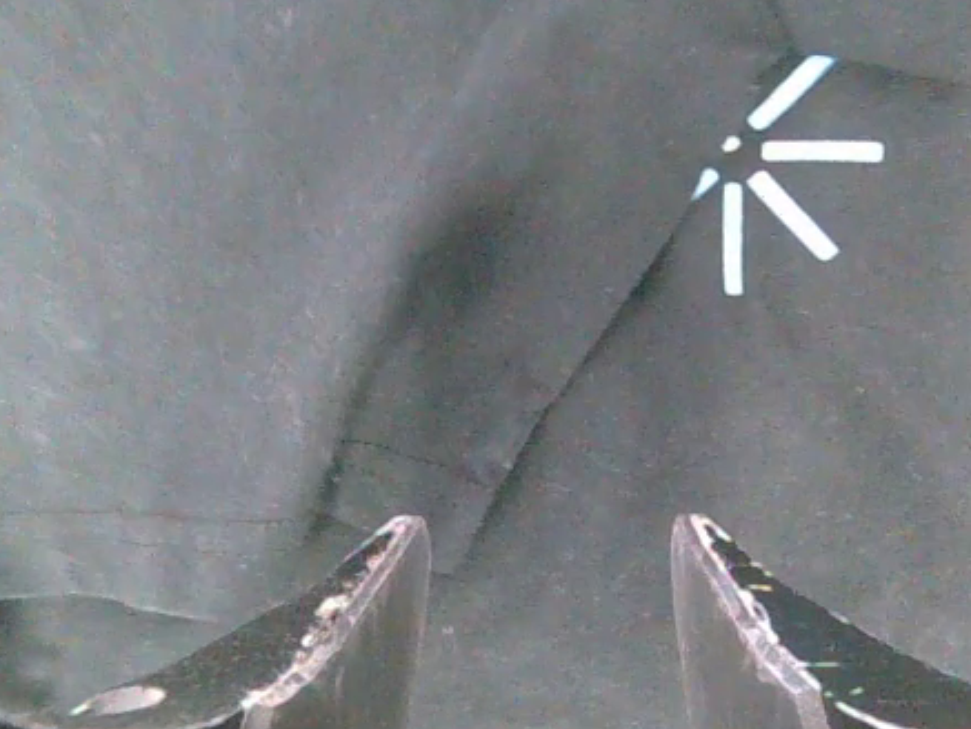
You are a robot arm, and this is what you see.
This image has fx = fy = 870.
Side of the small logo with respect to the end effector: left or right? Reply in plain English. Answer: To center on the small logo, the arm must translate right.
